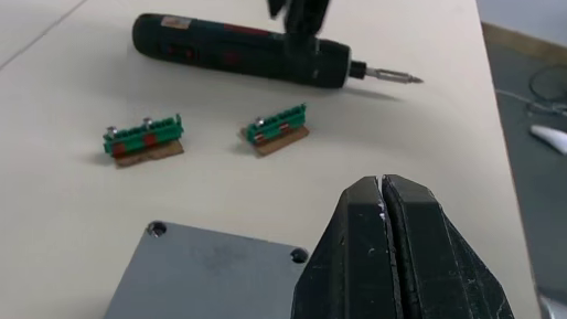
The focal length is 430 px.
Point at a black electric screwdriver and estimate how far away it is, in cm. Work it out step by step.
Position in the image: (180, 40)
Opposite edges: (133, 32), (420, 79)
Size in the image = √((420 − 133)² + (79 − 32)²) = 291 px
Actual size ≈ 24.5 cm
Distance from the camera = focal length × actual size / size in the image = 430 × 24.5 / 291 = 36.2 cm
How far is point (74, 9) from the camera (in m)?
0.379
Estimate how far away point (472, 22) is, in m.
0.544
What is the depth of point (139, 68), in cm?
34.0
